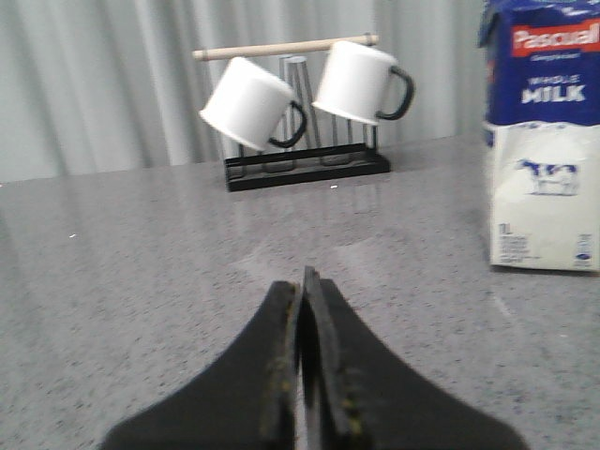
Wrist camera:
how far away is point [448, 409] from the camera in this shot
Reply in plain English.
Point [448, 409] sits about 64 millimeters away.
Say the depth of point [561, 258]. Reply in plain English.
Around 341 millimeters.
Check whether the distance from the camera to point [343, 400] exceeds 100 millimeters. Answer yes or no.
no
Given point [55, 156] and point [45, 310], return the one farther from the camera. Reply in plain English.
Point [55, 156] is the farther one.
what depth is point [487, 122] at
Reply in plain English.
Looks like 340 millimeters.
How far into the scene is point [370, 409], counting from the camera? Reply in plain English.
That's 63 millimeters.
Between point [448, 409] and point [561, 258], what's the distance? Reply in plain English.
My estimate is 326 millimeters.
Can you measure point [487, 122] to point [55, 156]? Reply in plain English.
The distance is about 694 millimeters.
